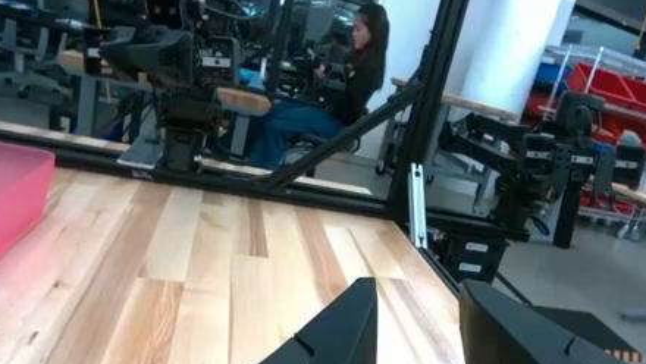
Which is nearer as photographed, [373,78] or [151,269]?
[151,269]

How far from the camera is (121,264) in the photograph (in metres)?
0.48

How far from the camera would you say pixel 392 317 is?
49.0 cm

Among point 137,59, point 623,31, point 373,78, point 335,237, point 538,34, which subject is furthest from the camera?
point 623,31

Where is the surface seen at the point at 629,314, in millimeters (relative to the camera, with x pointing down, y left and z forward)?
(840, -1942, 2769)

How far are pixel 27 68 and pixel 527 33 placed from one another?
12.304ft

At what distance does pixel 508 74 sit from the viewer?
12.375 feet

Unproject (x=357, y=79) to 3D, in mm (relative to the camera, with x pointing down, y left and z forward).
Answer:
(-513, -181, 2444)

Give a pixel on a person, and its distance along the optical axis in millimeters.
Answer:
(367, 56), 2562 millimeters

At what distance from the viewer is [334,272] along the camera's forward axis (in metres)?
0.56

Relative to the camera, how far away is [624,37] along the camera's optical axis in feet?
14.76

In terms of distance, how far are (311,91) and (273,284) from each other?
1957 millimetres

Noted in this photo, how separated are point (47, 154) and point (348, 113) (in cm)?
190.2

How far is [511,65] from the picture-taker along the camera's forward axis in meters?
3.75

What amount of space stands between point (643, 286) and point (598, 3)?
107.54 inches

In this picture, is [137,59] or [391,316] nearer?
[391,316]

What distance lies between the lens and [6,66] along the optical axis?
12.439 feet

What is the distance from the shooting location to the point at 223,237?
0.59 m
